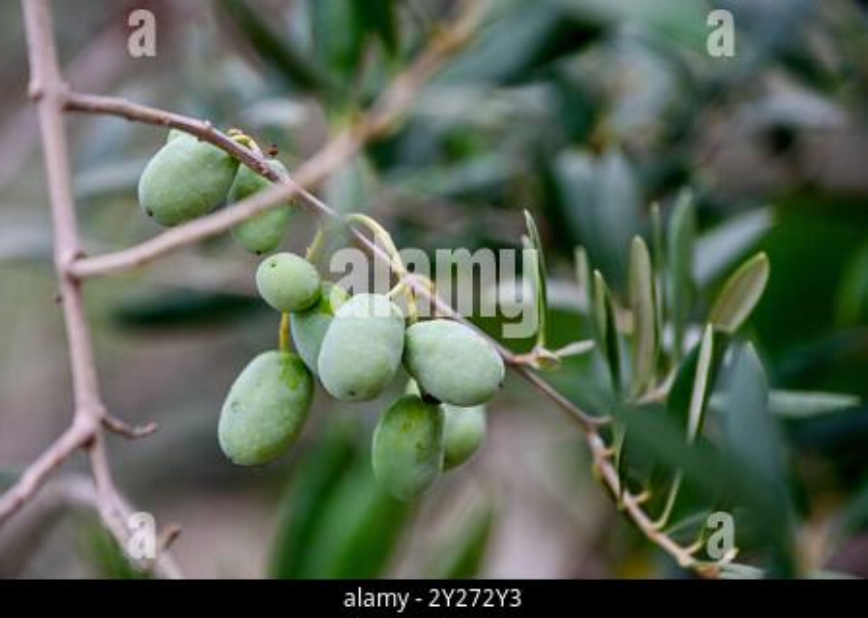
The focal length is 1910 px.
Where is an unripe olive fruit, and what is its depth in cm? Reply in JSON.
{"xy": [265, 408], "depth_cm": 31.3}
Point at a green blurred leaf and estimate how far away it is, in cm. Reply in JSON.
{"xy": [643, 317], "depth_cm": 37.5}
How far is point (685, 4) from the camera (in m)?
0.462
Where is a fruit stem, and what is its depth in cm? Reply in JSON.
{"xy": [392, 259], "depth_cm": 31.3}
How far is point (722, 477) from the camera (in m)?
0.356
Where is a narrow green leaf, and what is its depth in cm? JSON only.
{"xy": [759, 454], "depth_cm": 37.6}
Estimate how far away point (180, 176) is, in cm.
30.9
